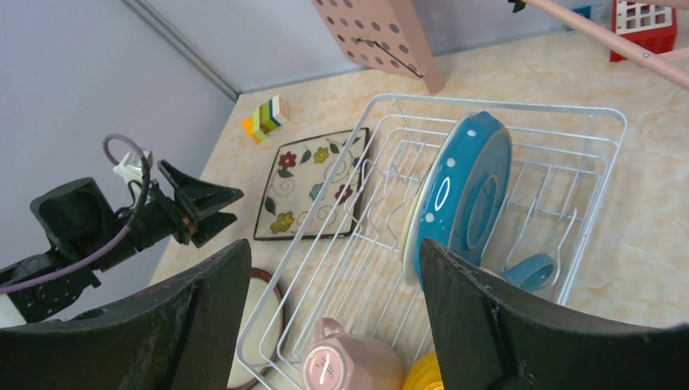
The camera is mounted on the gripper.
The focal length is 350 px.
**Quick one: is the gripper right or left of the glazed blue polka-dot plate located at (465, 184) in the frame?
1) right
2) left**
2)

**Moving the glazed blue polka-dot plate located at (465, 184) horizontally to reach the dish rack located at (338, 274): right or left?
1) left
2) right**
1)

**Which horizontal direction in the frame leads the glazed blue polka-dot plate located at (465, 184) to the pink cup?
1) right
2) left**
2)

